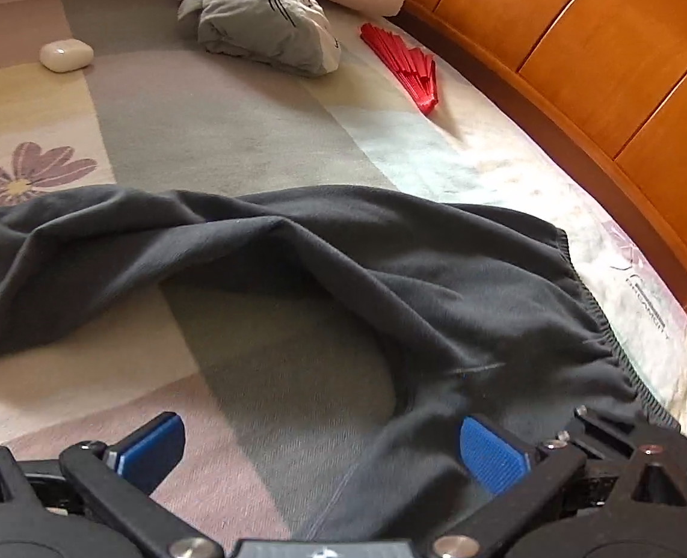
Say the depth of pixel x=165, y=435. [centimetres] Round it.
Around 11 centimetres.
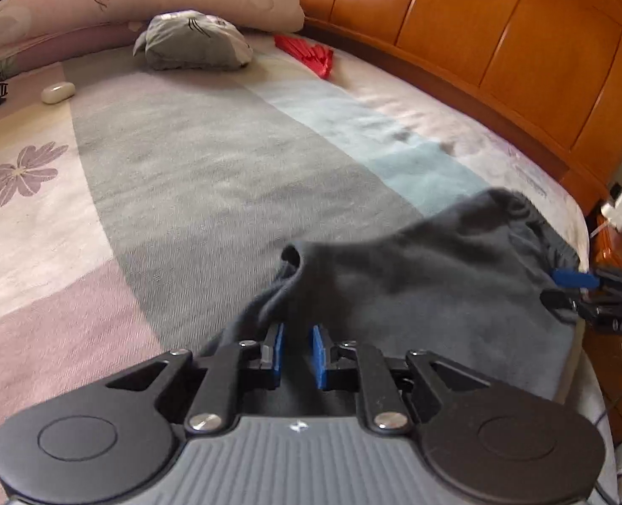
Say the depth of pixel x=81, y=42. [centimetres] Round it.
Around 42 centimetres.
